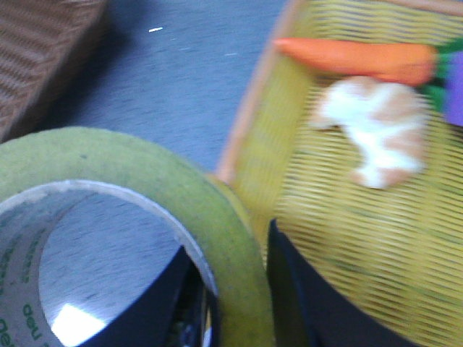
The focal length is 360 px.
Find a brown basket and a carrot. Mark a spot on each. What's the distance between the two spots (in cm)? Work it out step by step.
Brown basket: pixel (47, 35), depth ≈ 40.3 cm
Carrot: pixel (401, 63), depth ≈ 30.3 cm
Difference across the image ≈ 35.3 cm
Depth difference = 40.3 − 30.3 = 10.0 cm
Total distance = √(difference across the image² + depth difference²) = √(35.3² + 10.0²) = 36.7 cm
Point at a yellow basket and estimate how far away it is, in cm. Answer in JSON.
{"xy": [386, 246], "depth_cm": 29.6}
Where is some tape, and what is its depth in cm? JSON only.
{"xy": [52, 169], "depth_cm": 8.9}
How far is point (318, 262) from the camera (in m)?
0.293
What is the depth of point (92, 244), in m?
0.317
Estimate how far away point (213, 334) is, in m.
0.091
